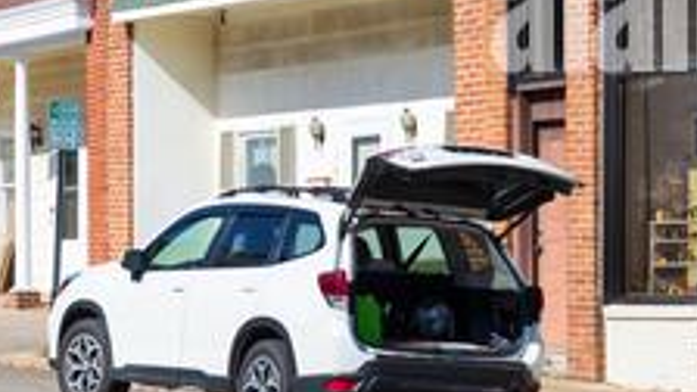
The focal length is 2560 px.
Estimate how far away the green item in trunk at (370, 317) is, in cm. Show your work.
Edge pixels: (368, 294), (369, 346)
Actual size ≈ 33.2 cm
Apparent size = sqrt((369 - 368)^2 + (346 - 294)^2) = 52 px
Depth = focal length * actual size / apparent size = 2560 * 33.2 / 52 = 1634.5 cm
